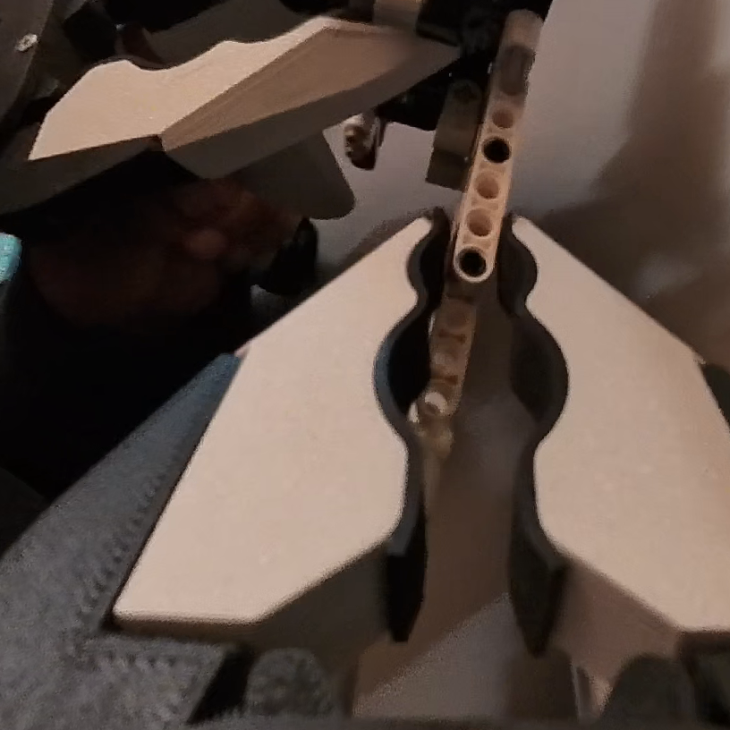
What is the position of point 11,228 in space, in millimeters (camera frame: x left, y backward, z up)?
(80, -180, 34)

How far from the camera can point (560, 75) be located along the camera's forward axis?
229 mm

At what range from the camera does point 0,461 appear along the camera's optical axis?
1.047ft

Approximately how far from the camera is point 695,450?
0.078 metres

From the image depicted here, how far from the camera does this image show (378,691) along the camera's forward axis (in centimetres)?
18.6

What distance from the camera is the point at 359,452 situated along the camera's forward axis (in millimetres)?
83

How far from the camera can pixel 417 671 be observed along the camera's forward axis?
179 millimetres

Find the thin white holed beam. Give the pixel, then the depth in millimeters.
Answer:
(485,196), 132 millimeters

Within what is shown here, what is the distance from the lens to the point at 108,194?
0.169m

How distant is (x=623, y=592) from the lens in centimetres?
6.6

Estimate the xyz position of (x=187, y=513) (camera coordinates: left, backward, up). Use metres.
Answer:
(0.017, -0.080, -0.014)
